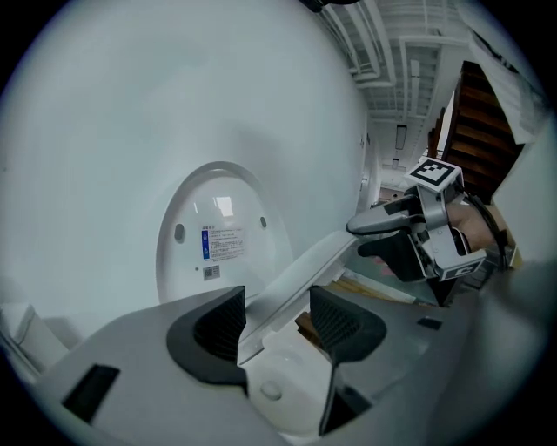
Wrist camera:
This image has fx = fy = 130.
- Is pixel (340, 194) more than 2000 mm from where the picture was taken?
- no
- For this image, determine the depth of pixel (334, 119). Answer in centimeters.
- approx. 82.0 cm
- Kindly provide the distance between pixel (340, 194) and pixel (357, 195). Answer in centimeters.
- approx. 75.8 cm
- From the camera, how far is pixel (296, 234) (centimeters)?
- approx. 80.3 cm
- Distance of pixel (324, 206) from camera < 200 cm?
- yes
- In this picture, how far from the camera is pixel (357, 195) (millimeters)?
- approx. 1724 mm
